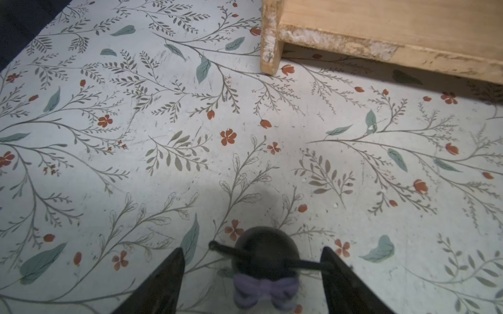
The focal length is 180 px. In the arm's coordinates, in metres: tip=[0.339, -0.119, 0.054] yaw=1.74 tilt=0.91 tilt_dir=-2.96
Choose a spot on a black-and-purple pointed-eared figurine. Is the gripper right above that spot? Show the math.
Black-and-purple pointed-eared figurine: pixel (265, 255)
Where the gripper would land: (250, 259)
Error right in the picture ≈ 0.008 m
Error up in the picture ≈ 0.002 m
Picture right, in the arm's axes = (cos(yaw), sin(yaw)) = (cos(1.74), sin(1.74)) = (-0.168, 0.986)
Picture up, in the arm's axes = (-sin(yaw), cos(yaw)) = (-0.986, -0.168)
Move = error right * picture right + error up * picture up = 0.008 * (-0.168, 0.986) + 0.002 * (-0.986, -0.168) = (-0.003, 0.008) m
New position = tip + move = (0.339, -0.119) + (-0.003, 0.008) = (0.336, -0.111) m
Distance to move = sqrt((-0.003)^2 + 0.008^2) = 0.009 m
Lined up (within 0.02 m)? 0.009 < 0.02, so yes
